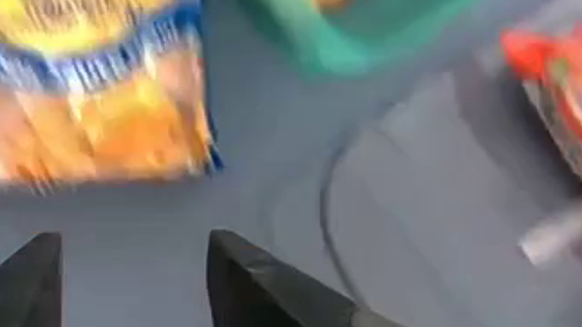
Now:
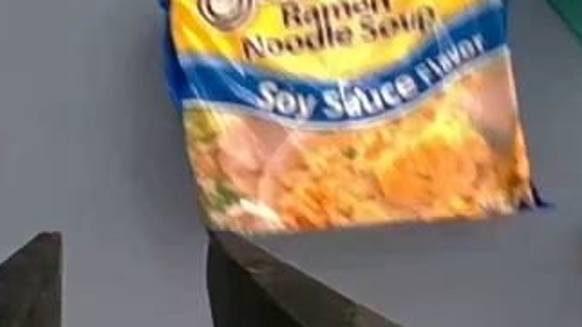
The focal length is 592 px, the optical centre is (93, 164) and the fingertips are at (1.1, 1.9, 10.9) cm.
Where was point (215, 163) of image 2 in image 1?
out of view
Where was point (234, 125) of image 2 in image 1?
out of view
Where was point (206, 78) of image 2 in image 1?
out of view
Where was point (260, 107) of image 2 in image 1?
out of view
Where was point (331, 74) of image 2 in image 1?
[57, 49]
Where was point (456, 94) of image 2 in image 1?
[154, 70]
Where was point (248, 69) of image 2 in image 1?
out of view
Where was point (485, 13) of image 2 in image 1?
[178, 5]
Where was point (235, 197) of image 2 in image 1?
out of view
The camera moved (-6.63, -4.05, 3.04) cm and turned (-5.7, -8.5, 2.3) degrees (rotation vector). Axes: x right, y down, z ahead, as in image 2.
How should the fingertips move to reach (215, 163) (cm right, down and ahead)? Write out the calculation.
Same point in image 1: out of view, so can't triangulate
Depth ≈ 21.9 cm
Right of the camera = (x − centre x) × depth ÷ focal length = (215 − 93) × 21.9 ÷ 592 = 4.5 cm
Down from the camera = (y − centre y) × depth ÷ focal length = (163 − 164) × 21.9 ÷ 592 = 0.0 cm
From the fingertips = (right, down, depth) − fingertips = (4.5, 0.0, 21.9) − (1.1, 1.9, 10.9) = (3.4, -1.9, 11.0) cm
Would the fingertips close on that exact spot? no
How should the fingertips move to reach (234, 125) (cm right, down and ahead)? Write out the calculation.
Same point in image 1: out of view, so can't triangulate
Depth ≈ 21.7 cm
Right of the camera = (x − centre x) × depth ÷ focal length = (234 − 93) × 21.7 ÷ 592 = 5.2 cm
Down from the camera = (y − centre y) × depth ÷ focal length = (125 − 164) × 21.7 ÷ 592 = -1.4 cm
From the fingertips = (right, down, depth) − fingertips = (5.2, -1.4, 21.7) − (1.1, 1.9, 10.9) = (4.1, -3.3, 10.8) cm
Would the fingertips close on that exact spot? no
